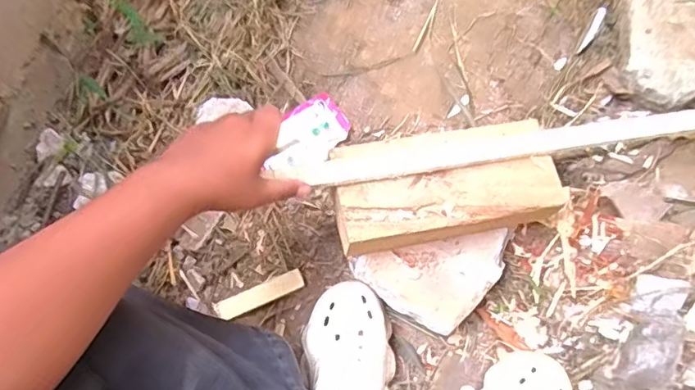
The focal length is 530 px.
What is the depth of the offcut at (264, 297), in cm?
68.9
